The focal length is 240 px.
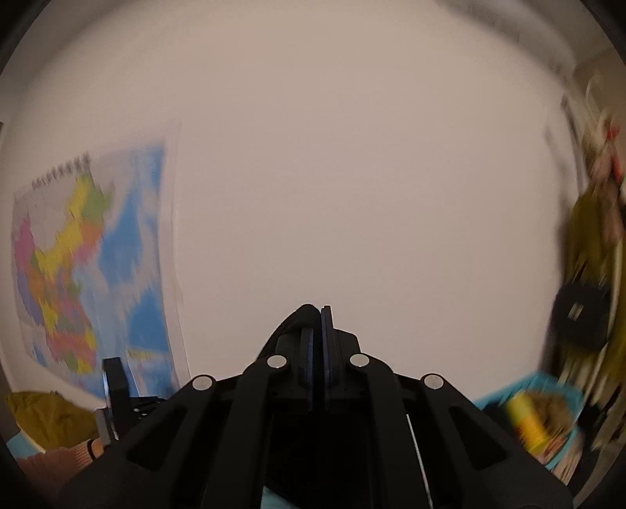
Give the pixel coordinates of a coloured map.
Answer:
(86,266)

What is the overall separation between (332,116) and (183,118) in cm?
28.3

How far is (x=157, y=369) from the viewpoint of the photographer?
14.75 inches

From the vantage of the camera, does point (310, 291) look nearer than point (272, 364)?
No

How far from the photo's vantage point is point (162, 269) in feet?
1.220

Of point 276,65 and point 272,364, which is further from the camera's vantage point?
point 276,65

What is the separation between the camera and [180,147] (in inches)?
14.26

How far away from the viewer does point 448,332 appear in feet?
1.305

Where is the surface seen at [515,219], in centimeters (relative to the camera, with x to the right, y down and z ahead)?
(45.7, -8.0, 39.5)

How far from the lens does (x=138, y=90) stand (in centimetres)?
34.4

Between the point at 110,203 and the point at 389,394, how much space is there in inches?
21.91

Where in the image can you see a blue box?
(548,415)

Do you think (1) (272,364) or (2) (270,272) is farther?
(2) (270,272)

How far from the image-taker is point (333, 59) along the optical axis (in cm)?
36.3

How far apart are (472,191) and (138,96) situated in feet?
2.457

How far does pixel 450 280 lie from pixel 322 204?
0.893 ft

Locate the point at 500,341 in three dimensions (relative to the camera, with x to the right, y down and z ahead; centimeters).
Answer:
(43.5, 20.0, 40.6)

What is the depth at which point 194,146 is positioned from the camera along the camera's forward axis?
364 mm

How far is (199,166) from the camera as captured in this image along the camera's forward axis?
366mm
